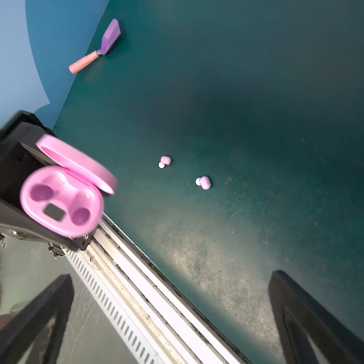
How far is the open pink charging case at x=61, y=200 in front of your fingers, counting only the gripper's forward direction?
5.3 cm
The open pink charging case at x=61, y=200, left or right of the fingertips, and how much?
Left 6.8 cm
